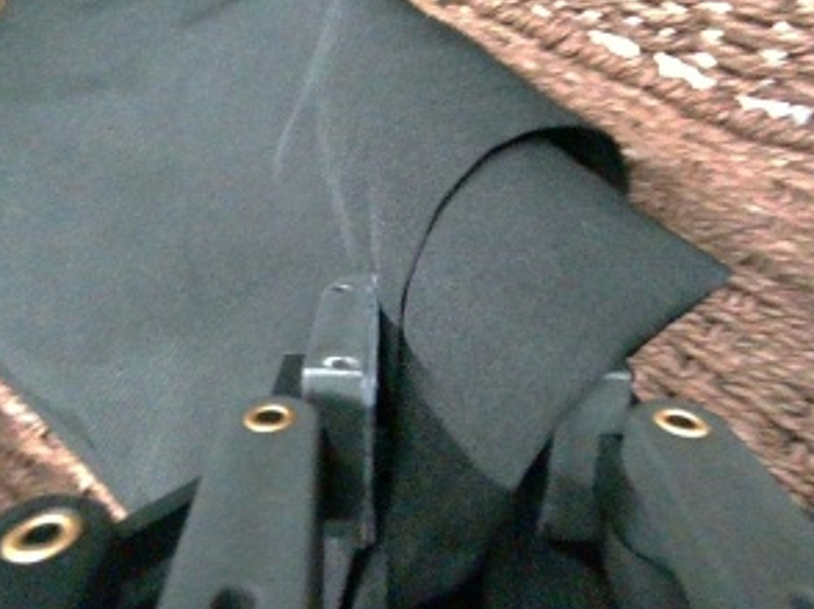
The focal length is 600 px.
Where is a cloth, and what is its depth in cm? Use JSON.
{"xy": [214, 134], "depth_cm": 14.8}
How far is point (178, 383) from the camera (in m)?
0.11
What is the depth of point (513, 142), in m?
0.09
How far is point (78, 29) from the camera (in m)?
0.19
